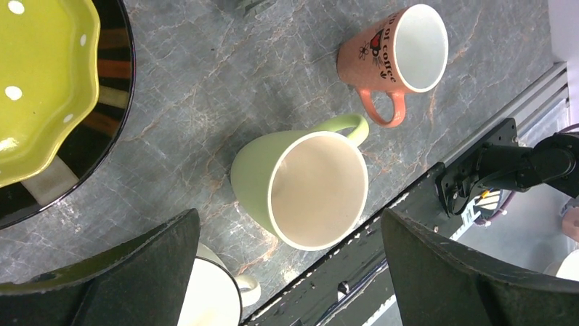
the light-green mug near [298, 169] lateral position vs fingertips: Right 7 mm
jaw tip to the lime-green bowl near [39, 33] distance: 183 mm
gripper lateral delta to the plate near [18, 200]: Left 168 mm
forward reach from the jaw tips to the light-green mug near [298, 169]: 105 mm
